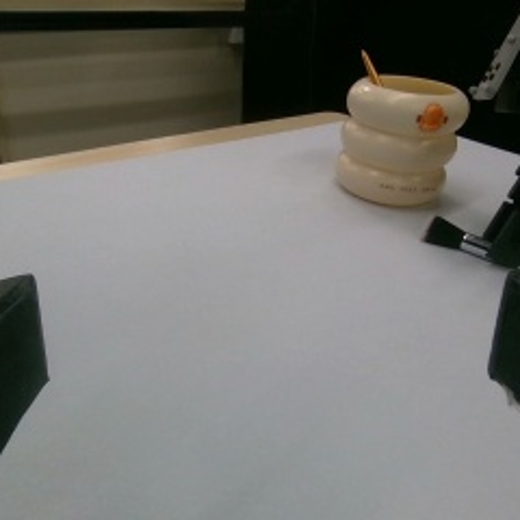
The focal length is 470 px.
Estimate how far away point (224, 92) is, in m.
1.874
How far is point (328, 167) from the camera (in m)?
0.504
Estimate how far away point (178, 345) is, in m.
0.257
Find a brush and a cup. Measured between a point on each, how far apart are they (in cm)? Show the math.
Brush: pixel (443, 235), depth ~ 36.8 cm
Cup: pixel (408, 113), depth ~ 37.8 cm
Difference across the image ~ 10.1 cm
Depth difference = 37.8 - 36.8 = 1.0 cm
Total distance = sqrt(difference across the image**2 + depth difference**2) = sqrt(10.1**2 + 1.0**2) = 10.1 cm
